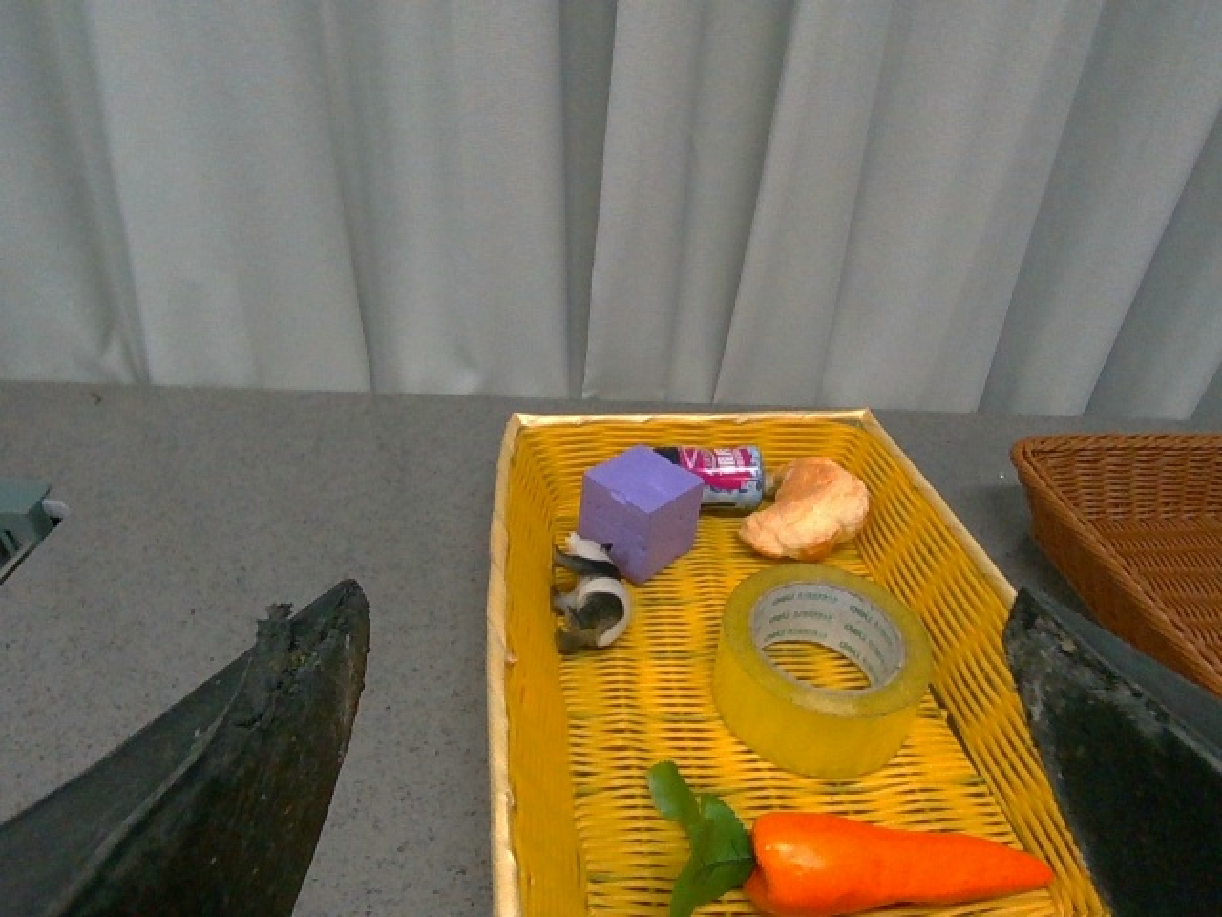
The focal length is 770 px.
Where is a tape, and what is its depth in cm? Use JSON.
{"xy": [833, 734], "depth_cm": 36.7}
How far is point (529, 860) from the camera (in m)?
0.285
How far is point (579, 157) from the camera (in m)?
0.614
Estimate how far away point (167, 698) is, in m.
0.411
